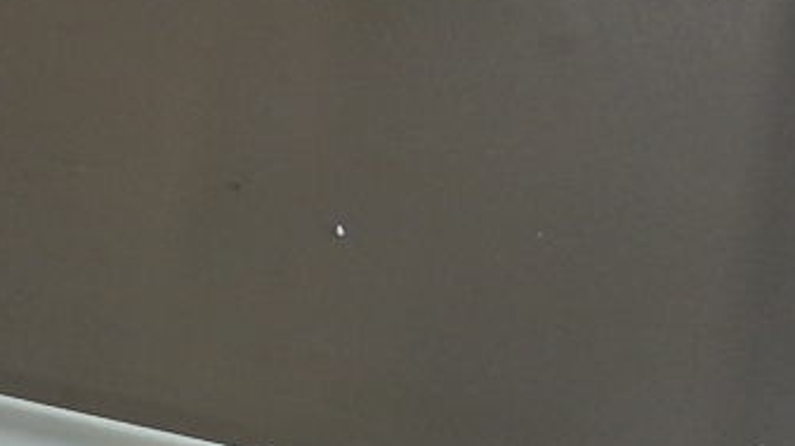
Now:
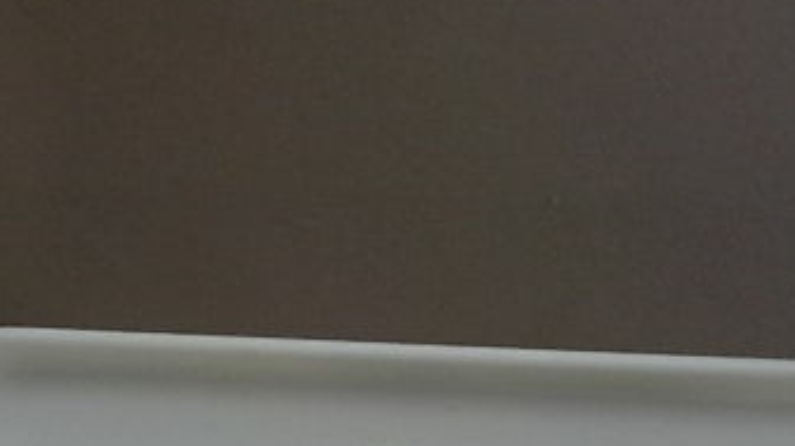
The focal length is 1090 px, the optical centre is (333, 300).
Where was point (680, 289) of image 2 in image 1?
[145, 386]
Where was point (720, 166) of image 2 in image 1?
[182, 317]
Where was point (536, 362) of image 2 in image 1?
[46, 412]
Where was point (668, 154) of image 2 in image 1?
[155, 305]
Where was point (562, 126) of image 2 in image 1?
[100, 278]
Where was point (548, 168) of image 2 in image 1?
[87, 301]
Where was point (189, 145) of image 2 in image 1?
out of view
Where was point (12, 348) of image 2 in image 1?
out of view
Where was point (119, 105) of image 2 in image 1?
out of view
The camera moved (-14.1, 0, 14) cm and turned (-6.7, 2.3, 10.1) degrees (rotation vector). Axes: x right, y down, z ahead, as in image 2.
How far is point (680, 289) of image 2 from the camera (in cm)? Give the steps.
In image 1: (145, 386)
Lens distortion: small
Without the rotation = (145, 386) rotated by (6.7, -2.3, -10.1) degrees = (108, 295)
Shift in x = 108 − 680 = -572 px
Pixels from centre = 108 − 333 = -225 px
Depth = (focal length × move right − pixels from centre × move ahead) / shift = (1090 × (-14.1) − (-225) × 14) / (-572) = (-15369 − (-3150)) / (-572) = -12219 / (-572) = 21.4 cm
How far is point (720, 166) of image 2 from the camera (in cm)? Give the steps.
In image 1: (182, 317)
Lens distortion: small
Without the rotation = (182, 317) rotated by (6.7, -2.3, -10.1) degrees = (131, 220)
Shift in x = 131 − 720 = -589 px
Pixels from centre = 131 − 333 = -202 px
Depth = (focal length × move right − pixels from centre × move ahead) / shift = (1090 × (-14.1) − (-202) × 14) / (-589) = (-15369 − (-2828)) / (-589) = -12541 / (-589) = 21.3 cm
